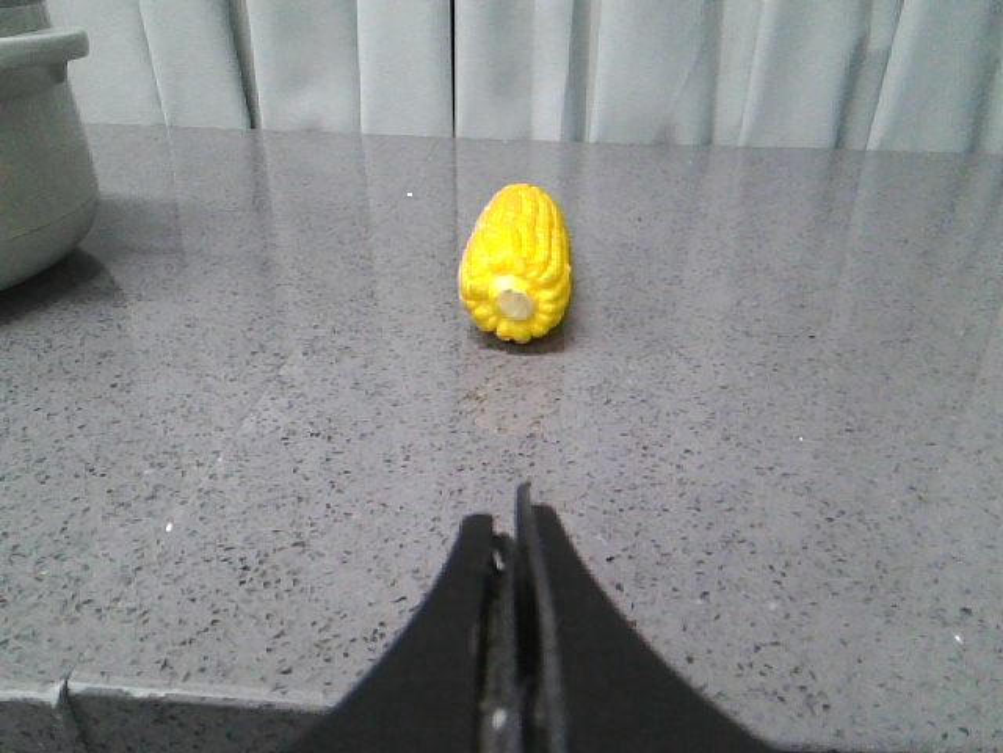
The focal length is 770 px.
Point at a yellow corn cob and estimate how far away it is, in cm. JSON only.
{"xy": [513, 275], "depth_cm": 33.0}
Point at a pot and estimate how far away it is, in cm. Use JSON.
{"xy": [47, 168], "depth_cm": 37.1}
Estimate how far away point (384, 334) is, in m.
0.363
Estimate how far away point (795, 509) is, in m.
0.251
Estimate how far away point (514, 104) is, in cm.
72.6
